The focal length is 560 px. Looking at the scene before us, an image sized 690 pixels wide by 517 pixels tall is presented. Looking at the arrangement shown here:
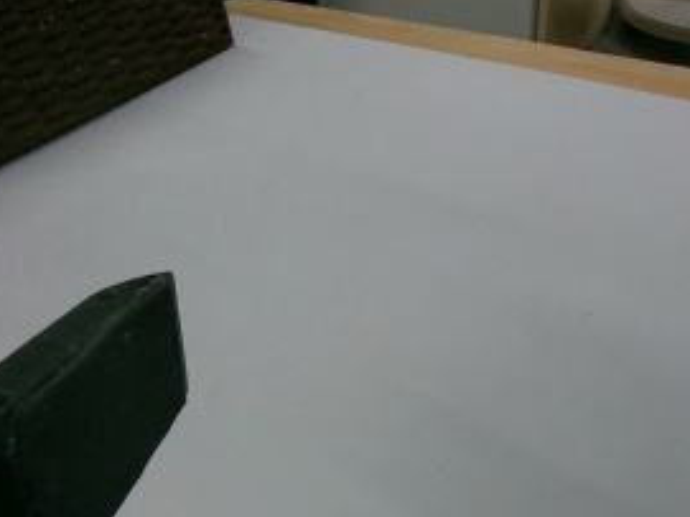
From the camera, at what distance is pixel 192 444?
0.232 m

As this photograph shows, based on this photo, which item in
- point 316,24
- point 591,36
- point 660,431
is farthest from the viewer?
point 591,36

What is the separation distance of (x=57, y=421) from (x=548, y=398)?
0.195 metres

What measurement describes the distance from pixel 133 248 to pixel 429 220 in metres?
0.172

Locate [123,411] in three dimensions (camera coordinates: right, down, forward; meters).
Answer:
(-0.030, 0.021, 0.079)

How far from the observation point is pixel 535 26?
1.428 metres

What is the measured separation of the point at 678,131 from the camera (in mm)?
337

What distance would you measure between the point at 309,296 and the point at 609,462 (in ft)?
0.509

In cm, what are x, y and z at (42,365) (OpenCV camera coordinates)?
(-3.6, 1.3, 6.9)

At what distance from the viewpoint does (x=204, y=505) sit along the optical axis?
0.212 metres

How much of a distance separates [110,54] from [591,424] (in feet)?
1.448

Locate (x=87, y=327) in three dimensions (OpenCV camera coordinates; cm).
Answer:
(-3.4, 0.9, 7.7)

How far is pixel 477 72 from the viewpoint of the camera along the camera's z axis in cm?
43.7

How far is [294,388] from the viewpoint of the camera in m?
0.244

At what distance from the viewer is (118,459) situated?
0.077m

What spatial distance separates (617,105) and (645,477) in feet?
0.897

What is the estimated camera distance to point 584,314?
0.245 metres

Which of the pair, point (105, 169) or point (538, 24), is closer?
point (105, 169)

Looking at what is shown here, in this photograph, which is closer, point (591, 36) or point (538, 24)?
point (538, 24)

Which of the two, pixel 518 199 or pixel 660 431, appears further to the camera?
pixel 518 199

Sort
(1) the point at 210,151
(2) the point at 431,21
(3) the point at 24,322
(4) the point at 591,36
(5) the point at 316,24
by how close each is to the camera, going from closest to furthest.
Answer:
(3) the point at 24,322
(1) the point at 210,151
(5) the point at 316,24
(2) the point at 431,21
(4) the point at 591,36

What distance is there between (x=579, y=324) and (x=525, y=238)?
0.063 m

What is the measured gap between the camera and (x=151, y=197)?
0.374 m
